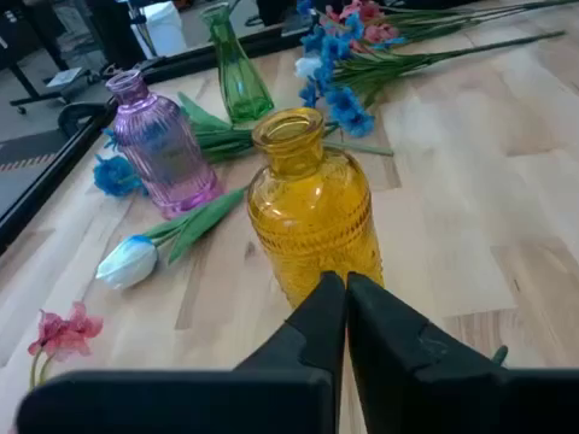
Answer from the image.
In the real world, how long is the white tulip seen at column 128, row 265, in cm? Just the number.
4.5
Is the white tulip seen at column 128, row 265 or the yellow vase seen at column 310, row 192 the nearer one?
yellow vase
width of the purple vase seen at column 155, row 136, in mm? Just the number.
58
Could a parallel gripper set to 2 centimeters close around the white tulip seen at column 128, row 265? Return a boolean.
False
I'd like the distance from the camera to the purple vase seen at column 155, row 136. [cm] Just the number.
32.0
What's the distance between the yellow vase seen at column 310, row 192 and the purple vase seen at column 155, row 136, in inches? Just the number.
7.5
